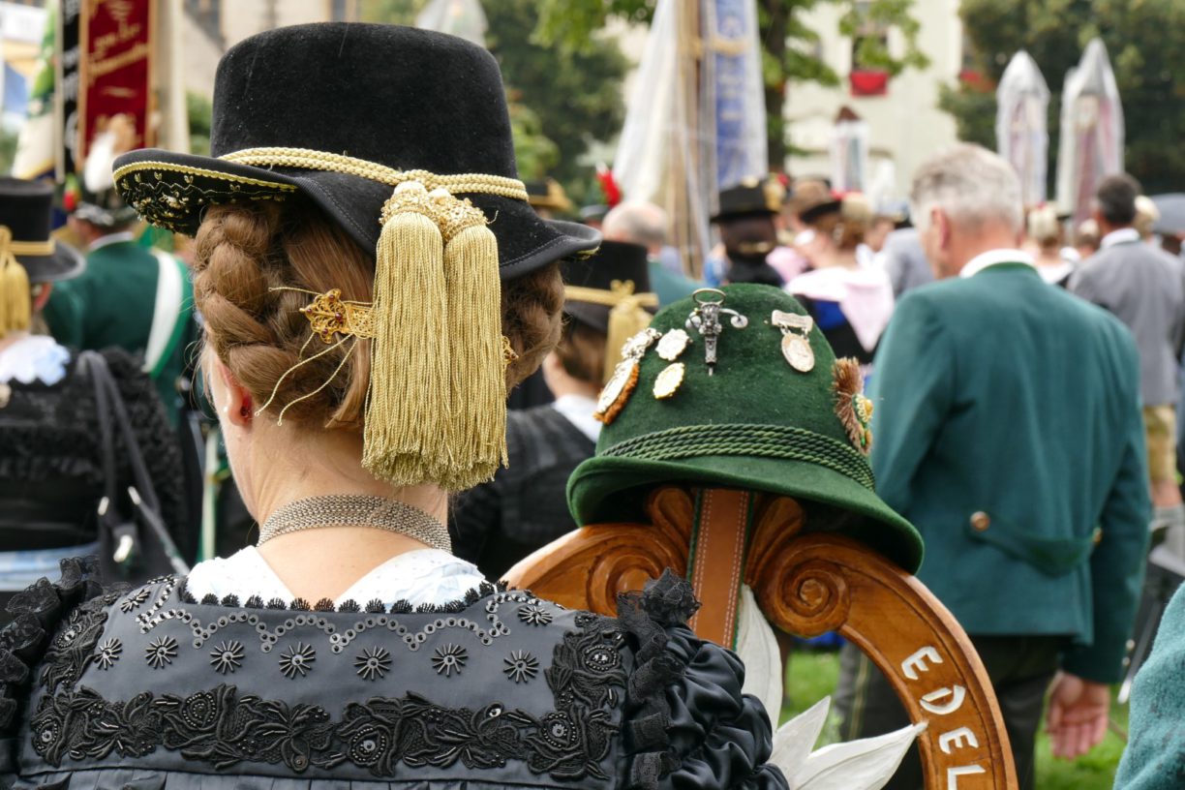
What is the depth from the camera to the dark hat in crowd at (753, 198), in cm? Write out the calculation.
Opposite edges: (718, 202), (786, 193)
True span across the line of sight ≈ 30.7 cm
Span in pixels = √((786 - 718)² + (202 - 193)²) = 69 px
Focal length ≈ 1490 px
Depth = focal length · true span / span in pixels = 1490 · 30.7 / 69 = 662.9 cm
